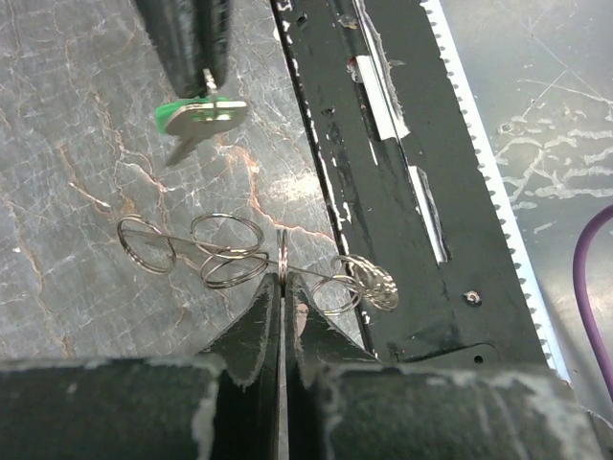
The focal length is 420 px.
The grey table at column 21, row 192 is at a depth of 27.5 centimetres.
As the crow flies, the spot at column 374, row 333 to the grey table at column 21, row 192 is 26.0 centimetres.
The spot at column 159, row 268 is at a depth of 27.4 centimetres.
The spot at column 159, row 268 and the spot at column 174, row 205 sit about 4.5 centimetres from each other.
The distance between the lens and the spot at column 592, row 232 is 30.5 centimetres.
From the viewpoint of this photo, the spot at column 362, row 206 is 29.6 centimetres away.
In camera coordinates, the spot at column 385, row 230 has a depth of 29.4 centimetres.
